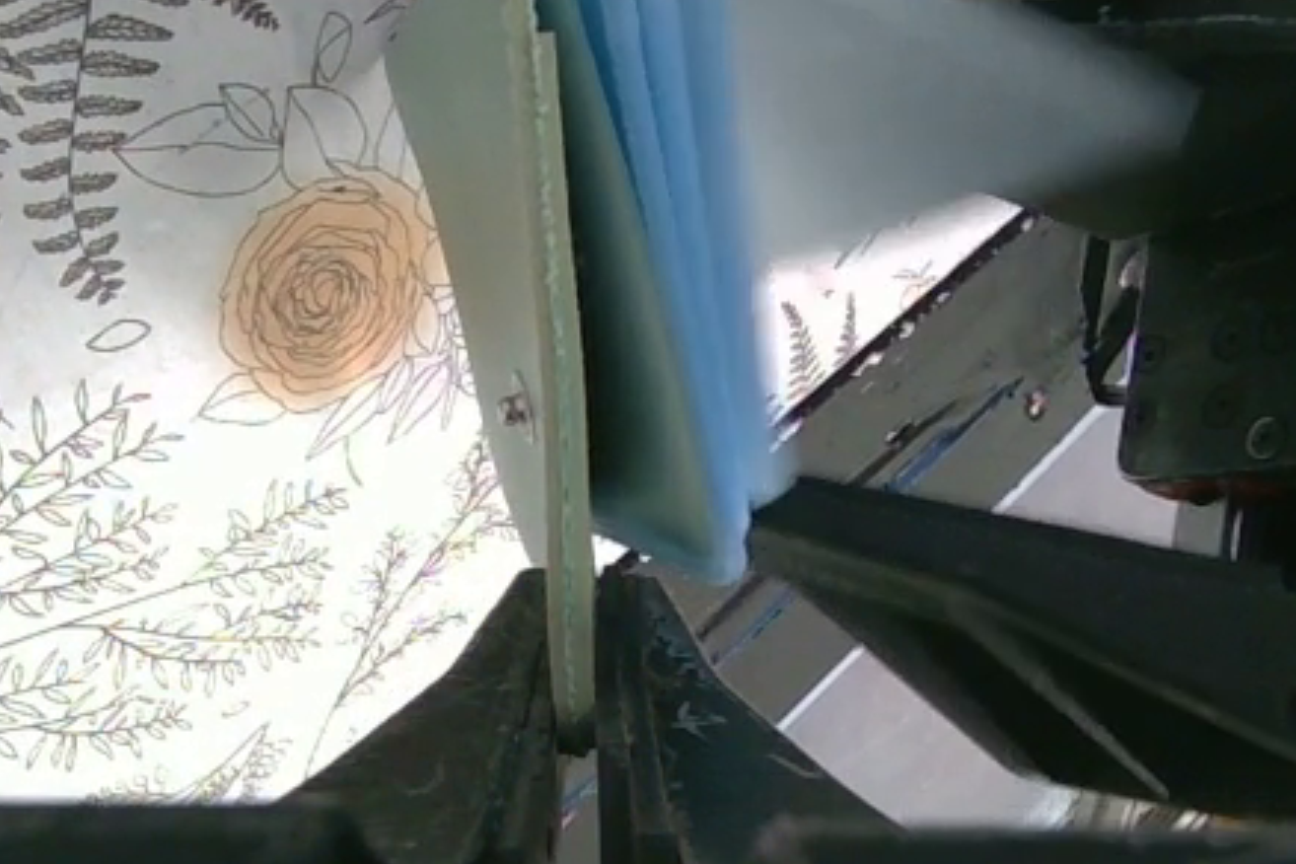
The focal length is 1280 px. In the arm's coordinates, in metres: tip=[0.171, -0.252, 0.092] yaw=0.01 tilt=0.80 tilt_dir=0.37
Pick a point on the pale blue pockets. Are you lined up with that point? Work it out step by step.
Pale blue pockets: at (664, 252)
Going straight down, the gripper lands at: (223, 338)
Error right in the picture: about -0.006 m (measured in the arm's xy plane; from this camera angle, the point appears right of the landing spot)
Error up in the picture: about 0.053 m
Picture right, in the arm's axes = (cos(yaw), sin(yaw)) = (cos(0.01), sin(0.01)) = (1.000, 0.010)
Picture up, in the arm's axes = (-sin(yaw), cos(yaw)) = (-0.010, 1.000)
Move = error right * picture right + error up * picture up = -0.006 * (1.000, 0.010) + 0.053 * (-0.010, 1.000) = (-0.007, 0.053) m
New position = tip + move = (0.171, -0.252) + (-0.007, 0.053) = (0.164, -0.199) m
Distance to move = sqrt((-0.007)^2 + 0.053^2) = 0.053 m
Lined up (within 0.02 m)? 0.053 >= 0.02, so no
